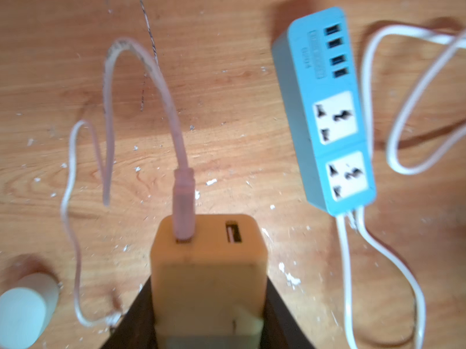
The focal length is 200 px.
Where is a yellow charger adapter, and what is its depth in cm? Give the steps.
Position in the image: (208, 278)
Edge pixels: (151, 281), (266, 281)
Span in pixels = 266 - 151 = 115 px
Physical span ≈ 4.0 cm
Depth = focal length * physical span / span in pixels = 200 * 4.0 / 115 = 7.0 cm
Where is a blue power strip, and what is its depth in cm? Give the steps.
Position in the image: (312, 50)
Edge pixels: (304, 17), (347, 211)
Span in pixels = sqrt((347 - 304)^2 + (211 - 17)^2) = 199 px
Physical span ≈ 15.7 cm
Depth = focal length * physical span / span in pixels = 200 * 15.7 / 199 = 15.8 cm
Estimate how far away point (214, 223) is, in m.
0.077
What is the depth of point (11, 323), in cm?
16.8
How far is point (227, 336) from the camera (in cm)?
7.1
